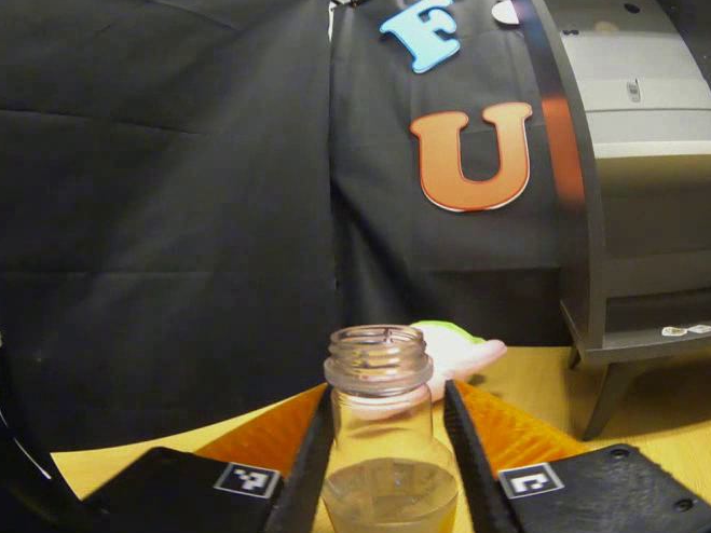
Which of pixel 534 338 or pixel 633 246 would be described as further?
pixel 534 338

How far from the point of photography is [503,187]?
717mm

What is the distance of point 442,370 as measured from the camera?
398mm

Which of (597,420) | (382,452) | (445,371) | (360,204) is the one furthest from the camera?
(360,204)

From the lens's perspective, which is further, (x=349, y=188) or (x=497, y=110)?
(x=349, y=188)

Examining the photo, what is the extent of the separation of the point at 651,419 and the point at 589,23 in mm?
789

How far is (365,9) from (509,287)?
119.7cm

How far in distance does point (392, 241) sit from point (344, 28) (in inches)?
34.81

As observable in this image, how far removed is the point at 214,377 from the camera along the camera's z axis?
75.9cm

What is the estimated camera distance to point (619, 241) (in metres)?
0.434

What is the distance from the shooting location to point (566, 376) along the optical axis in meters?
0.475

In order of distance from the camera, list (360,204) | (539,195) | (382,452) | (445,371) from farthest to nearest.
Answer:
(360,204)
(539,195)
(445,371)
(382,452)

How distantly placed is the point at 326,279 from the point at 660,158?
823 mm

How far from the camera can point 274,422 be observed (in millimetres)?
108

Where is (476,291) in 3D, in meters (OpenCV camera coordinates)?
(0.280, 0.072, 0.760)

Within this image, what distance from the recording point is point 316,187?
3.001 ft

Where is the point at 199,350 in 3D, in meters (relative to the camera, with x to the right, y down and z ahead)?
(-0.379, 0.233, 0.742)

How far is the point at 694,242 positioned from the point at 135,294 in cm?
110.2

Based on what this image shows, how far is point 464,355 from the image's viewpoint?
41.2 cm

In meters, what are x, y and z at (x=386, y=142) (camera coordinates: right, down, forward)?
(0.080, -0.385, 0.879)

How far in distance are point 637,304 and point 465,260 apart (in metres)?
0.440

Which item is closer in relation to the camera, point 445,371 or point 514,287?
point 445,371

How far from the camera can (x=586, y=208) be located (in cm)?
23.5
